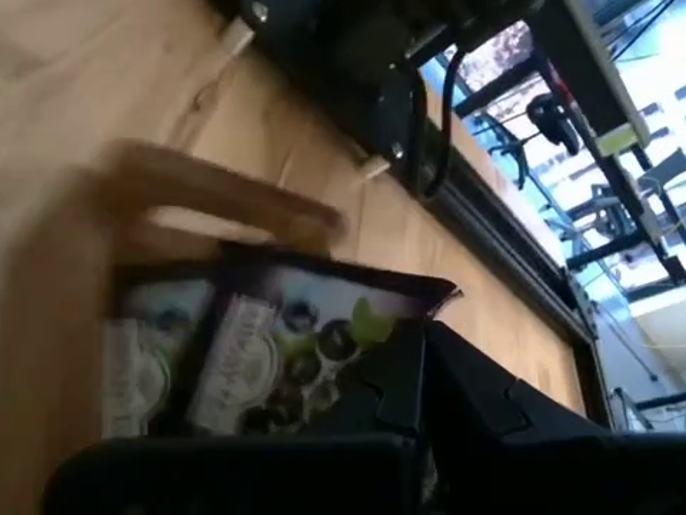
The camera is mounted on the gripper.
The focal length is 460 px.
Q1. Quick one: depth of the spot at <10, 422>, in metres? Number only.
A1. 0.122

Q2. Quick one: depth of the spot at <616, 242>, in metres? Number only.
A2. 2.780

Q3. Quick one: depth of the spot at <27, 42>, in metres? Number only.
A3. 0.167

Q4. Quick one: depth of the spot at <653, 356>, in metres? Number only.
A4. 4.383

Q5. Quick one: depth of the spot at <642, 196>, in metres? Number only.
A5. 2.280

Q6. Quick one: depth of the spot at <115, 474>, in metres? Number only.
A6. 0.036

